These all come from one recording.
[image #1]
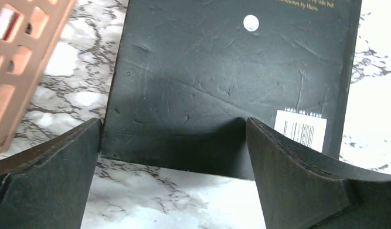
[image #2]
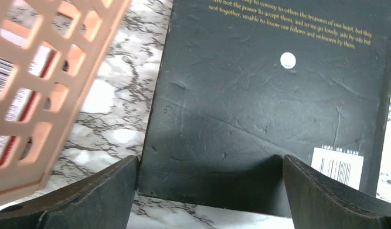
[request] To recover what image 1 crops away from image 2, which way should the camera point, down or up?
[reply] Up
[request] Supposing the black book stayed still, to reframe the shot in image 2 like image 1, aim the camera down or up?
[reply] Down
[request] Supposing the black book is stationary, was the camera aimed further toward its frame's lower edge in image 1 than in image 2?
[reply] Yes
